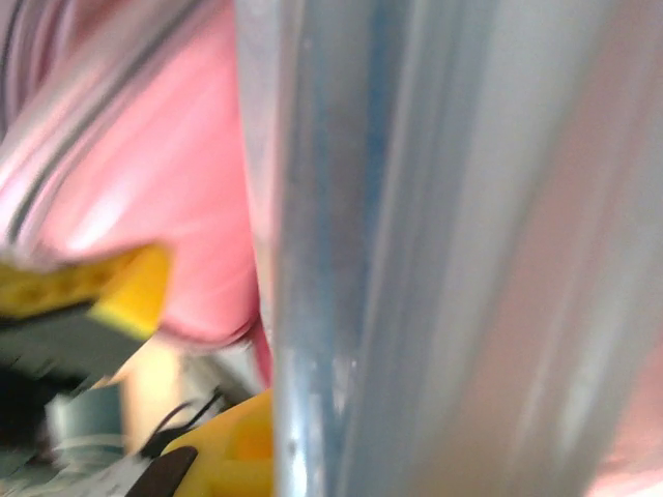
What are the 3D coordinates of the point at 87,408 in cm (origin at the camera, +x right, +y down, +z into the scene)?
(-44.0, 28.2, 73.2)

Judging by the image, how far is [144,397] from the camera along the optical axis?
795 mm

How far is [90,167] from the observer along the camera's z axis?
0.15 metres

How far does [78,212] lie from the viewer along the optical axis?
155 mm

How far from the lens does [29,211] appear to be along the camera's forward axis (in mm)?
152

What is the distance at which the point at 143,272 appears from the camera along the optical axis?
17.1 centimetres

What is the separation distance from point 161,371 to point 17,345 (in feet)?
2.37

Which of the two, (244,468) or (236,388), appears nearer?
(244,468)

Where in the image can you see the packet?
[414, 250]

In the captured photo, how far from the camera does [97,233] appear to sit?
6.29 inches

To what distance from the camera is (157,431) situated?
0.52 metres

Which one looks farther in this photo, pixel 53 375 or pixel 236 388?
pixel 236 388

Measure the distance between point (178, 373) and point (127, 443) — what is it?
0.16 metres

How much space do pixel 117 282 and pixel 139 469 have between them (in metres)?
0.41

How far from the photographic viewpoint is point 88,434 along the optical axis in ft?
2.42

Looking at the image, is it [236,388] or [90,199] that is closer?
[90,199]

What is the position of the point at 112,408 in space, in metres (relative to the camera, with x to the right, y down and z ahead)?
(-0.410, 0.292, 0.760)

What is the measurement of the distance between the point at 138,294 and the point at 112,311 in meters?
0.01
